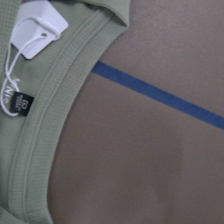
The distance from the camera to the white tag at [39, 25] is 15.3cm.
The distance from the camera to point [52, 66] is 15.4cm.
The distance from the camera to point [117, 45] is 16.7cm.
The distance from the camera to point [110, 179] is 16.6cm.
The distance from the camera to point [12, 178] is 15.0cm.
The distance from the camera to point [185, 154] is 18.0cm.
